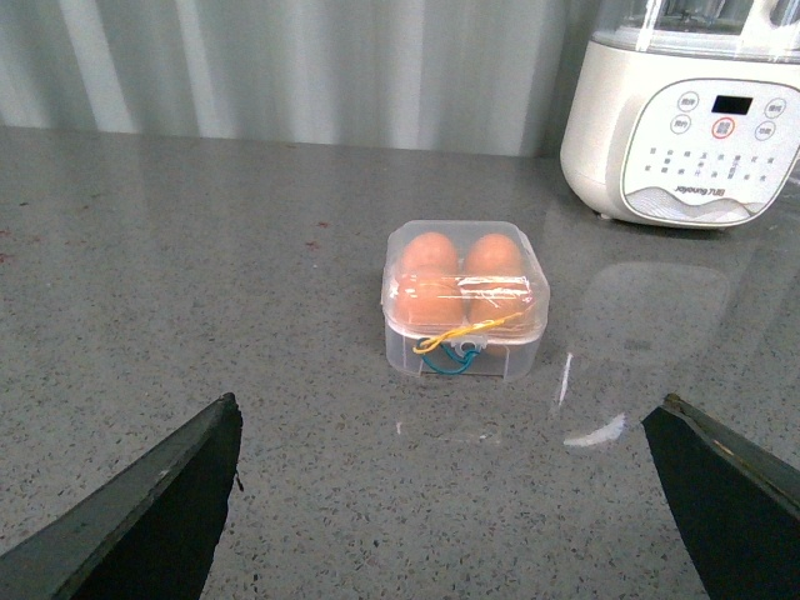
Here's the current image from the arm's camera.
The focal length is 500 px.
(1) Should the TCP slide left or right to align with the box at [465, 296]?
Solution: Right.
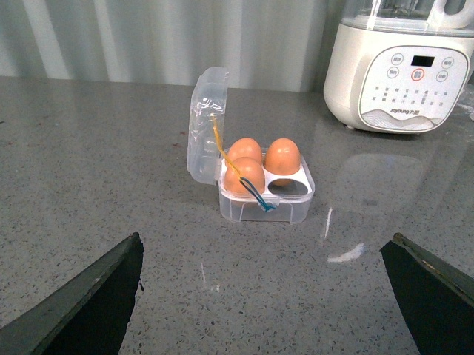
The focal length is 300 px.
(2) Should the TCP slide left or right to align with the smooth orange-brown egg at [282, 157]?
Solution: Right.
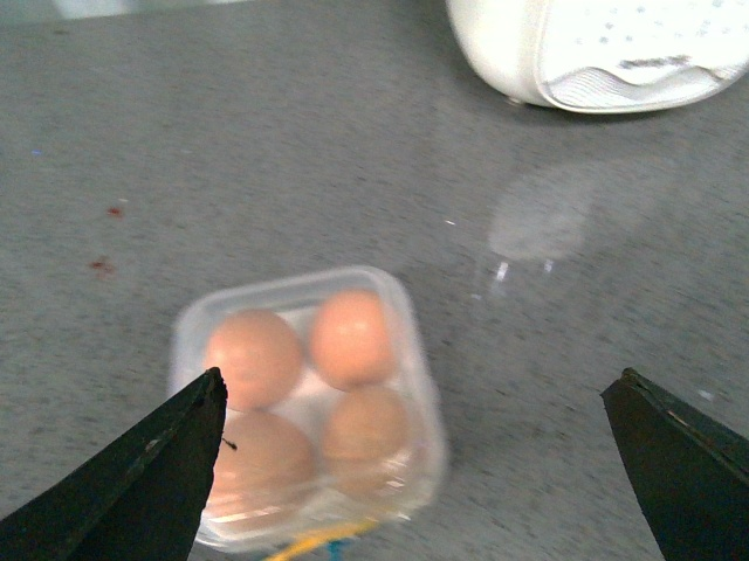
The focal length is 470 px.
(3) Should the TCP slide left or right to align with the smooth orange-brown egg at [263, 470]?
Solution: Left.
